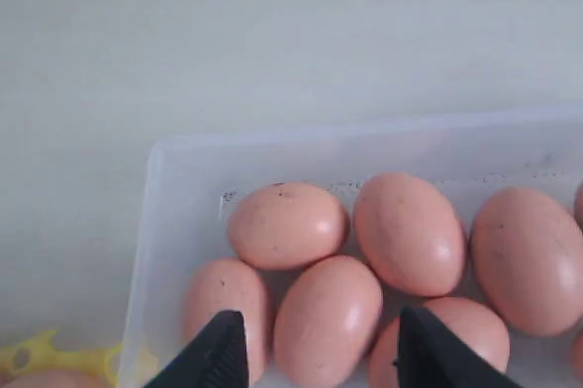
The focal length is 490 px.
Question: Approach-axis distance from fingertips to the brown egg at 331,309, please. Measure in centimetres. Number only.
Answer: 6.8

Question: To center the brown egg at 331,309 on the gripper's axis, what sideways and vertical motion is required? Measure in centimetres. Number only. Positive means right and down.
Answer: (0.5, 3.2)

